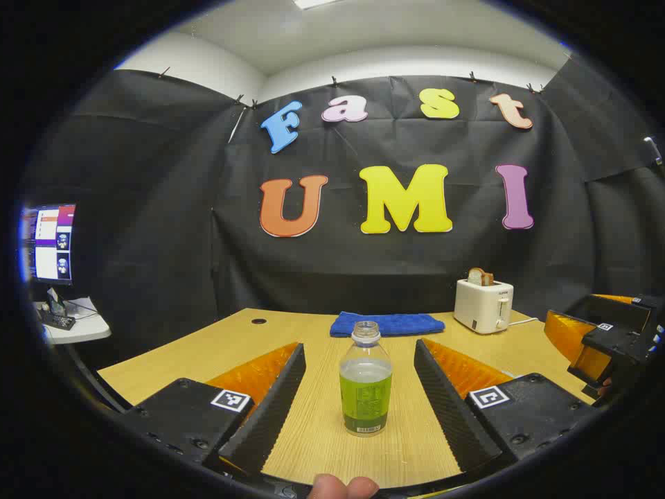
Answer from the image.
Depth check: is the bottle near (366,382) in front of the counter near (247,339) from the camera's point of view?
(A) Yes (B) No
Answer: A
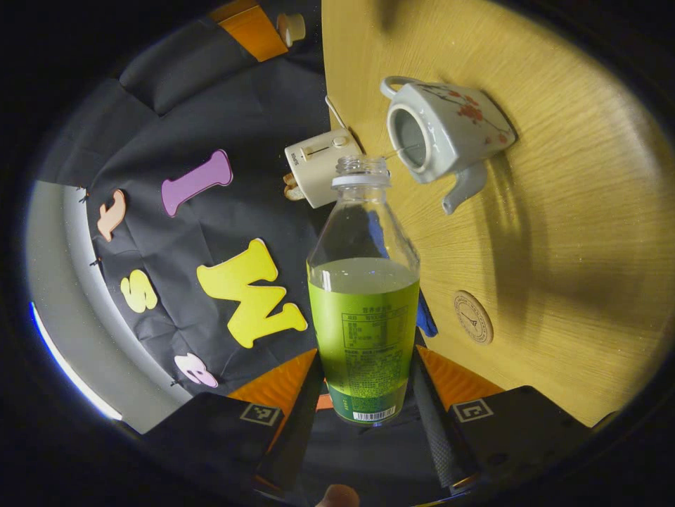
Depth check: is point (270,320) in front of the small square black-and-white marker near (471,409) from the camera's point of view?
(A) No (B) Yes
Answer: A
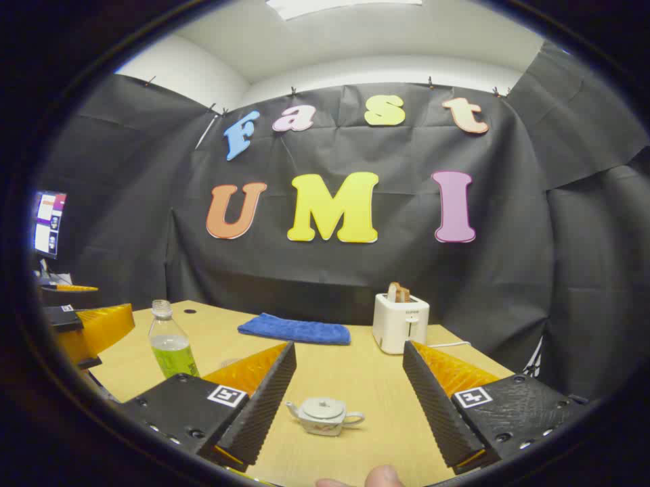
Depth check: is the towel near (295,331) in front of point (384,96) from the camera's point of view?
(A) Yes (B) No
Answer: A
